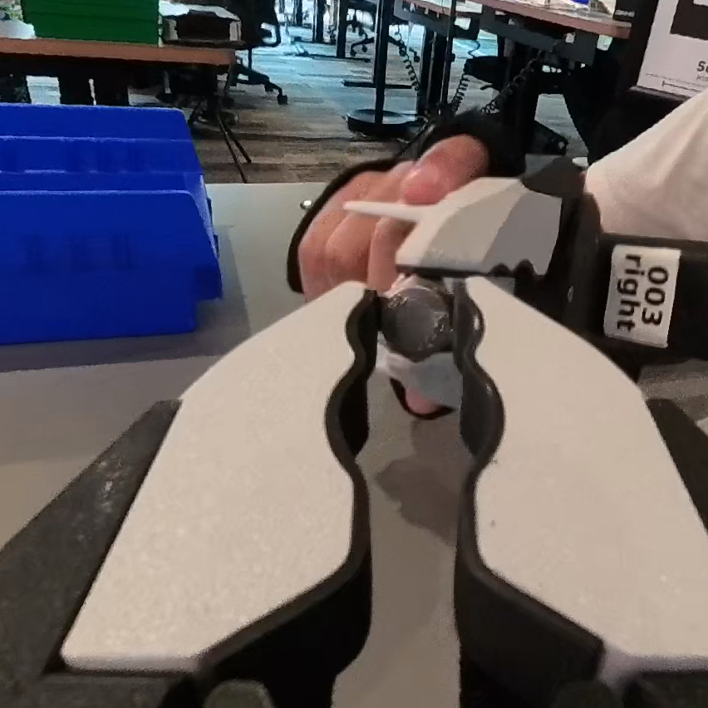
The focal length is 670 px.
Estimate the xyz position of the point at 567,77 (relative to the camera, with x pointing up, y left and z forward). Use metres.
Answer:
(1.188, -0.928, 2.756)

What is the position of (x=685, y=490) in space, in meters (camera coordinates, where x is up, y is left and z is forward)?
(-0.016, -0.040, 0.077)

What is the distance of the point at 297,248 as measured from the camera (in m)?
0.278

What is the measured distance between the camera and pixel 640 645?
0.062 meters

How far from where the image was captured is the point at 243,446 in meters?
0.089

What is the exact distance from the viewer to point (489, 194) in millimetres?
175

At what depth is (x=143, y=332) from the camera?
0.458 metres

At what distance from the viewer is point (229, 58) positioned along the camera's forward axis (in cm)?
167.5

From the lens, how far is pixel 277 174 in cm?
315.6

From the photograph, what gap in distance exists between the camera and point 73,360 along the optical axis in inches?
16.89

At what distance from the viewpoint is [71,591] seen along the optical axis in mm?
72

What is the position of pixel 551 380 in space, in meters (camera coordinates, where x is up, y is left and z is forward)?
(-0.004, -0.029, 0.096)
